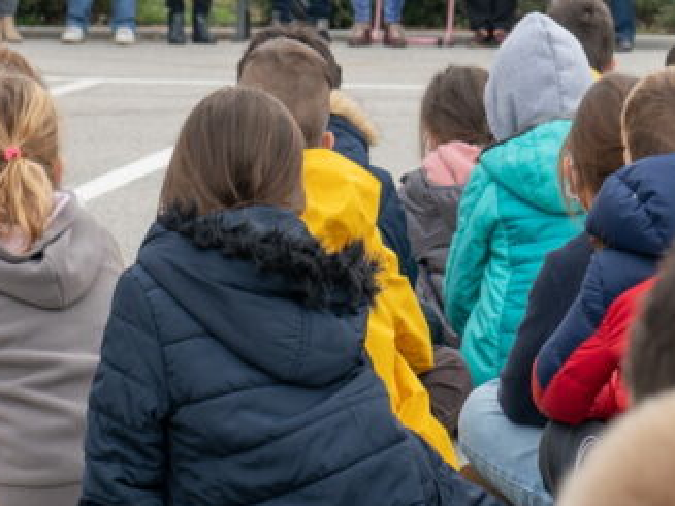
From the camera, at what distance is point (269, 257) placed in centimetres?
540

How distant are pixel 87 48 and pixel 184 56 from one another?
3.20 feet

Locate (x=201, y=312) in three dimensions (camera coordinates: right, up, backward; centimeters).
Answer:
(-26, -12, -549)

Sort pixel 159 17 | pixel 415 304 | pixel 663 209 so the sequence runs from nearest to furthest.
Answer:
pixel 663 209 < pixel 415 304 < pixel 159 17

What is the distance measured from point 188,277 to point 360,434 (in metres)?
0.47

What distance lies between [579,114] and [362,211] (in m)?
0.64

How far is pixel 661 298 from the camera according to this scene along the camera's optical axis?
9.94 feet

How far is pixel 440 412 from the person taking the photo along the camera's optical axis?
702 centimetres

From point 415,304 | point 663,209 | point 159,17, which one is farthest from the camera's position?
point 159,17

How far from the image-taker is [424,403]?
6480mm

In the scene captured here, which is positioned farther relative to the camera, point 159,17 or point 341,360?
point 159,17

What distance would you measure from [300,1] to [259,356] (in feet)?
45.7

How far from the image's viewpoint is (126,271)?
18.5ft

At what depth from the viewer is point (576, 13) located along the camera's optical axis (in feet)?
30.2

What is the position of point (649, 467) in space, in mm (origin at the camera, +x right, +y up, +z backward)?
(240, -166, -2162)

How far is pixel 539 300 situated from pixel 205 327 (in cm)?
86

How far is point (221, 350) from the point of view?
5.50 metres

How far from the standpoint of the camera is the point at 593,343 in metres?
5.64

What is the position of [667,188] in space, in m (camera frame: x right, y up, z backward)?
(0.64, 0.12, -5.43)

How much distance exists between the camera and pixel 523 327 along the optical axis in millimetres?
6110

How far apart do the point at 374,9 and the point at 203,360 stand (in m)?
13.9

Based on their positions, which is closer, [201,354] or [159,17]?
[201,354]

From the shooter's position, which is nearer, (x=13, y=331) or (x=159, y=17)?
(x=13, y=331)
